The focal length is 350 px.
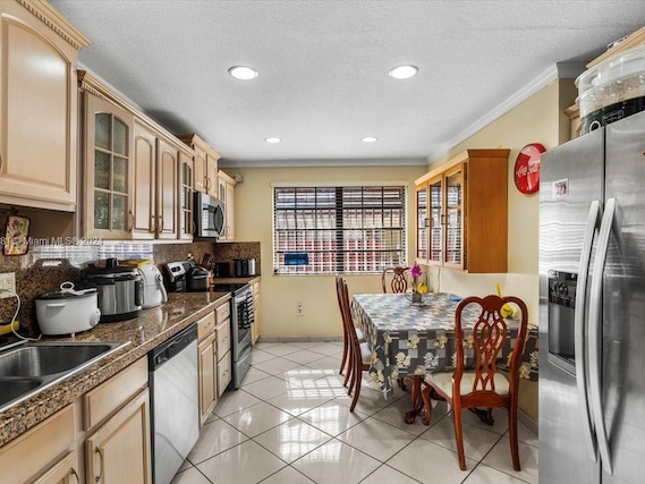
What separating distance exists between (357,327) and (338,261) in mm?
1521

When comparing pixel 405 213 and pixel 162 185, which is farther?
pixel 405 213

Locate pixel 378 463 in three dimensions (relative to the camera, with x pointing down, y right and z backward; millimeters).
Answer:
(1360, 342, -2139)

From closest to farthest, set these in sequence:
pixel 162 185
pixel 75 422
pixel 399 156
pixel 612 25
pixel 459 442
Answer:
pixel 75 422, pixel 612 25, pixel 459 442, pixel 162 185, pixel 399 156

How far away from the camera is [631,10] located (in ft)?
5.42

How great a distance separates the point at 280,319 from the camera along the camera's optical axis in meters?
4.75

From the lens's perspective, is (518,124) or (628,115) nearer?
(628,115)

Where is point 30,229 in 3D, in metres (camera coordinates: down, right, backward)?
(-0.06, -1.46, -1.74)

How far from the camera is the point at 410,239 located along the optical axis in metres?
4.84

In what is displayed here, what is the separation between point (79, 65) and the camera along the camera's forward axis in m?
2.08

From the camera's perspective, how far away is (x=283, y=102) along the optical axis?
2726mm

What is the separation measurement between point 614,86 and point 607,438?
4.03 feet

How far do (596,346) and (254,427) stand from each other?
2249 millimetres

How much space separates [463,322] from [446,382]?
0.45m

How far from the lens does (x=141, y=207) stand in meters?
2.29

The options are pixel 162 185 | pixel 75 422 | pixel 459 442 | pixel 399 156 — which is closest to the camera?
pixel 75 422

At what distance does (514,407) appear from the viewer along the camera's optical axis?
2111mm

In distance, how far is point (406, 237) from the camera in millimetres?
4873

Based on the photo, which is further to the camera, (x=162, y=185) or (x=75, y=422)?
(x=162, y=185)

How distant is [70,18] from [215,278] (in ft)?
10.4

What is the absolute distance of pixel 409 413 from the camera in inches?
103

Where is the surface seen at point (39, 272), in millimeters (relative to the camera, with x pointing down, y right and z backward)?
(162, -1498, -1837)

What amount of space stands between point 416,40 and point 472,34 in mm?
284
